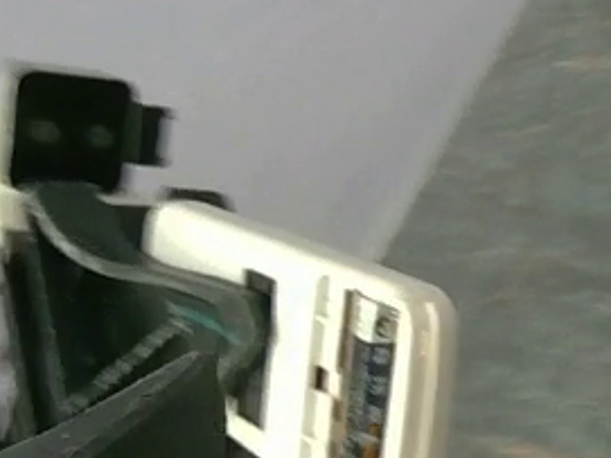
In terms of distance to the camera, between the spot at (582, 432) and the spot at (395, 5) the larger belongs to the spot at (395, 5).
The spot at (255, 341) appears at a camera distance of 9 inches.
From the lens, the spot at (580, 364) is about 19 inches away.
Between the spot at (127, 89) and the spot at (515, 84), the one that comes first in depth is the spot at (127, 89).
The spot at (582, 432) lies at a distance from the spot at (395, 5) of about 16 inches.
